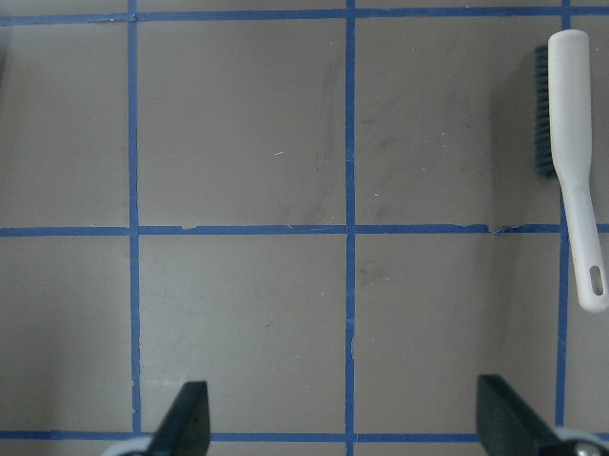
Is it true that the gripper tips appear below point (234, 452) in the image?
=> No
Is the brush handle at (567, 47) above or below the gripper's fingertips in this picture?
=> Above
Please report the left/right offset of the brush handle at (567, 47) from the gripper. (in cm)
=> Right 24.1 centimetres
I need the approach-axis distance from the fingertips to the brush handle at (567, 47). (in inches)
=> 11.6 inches
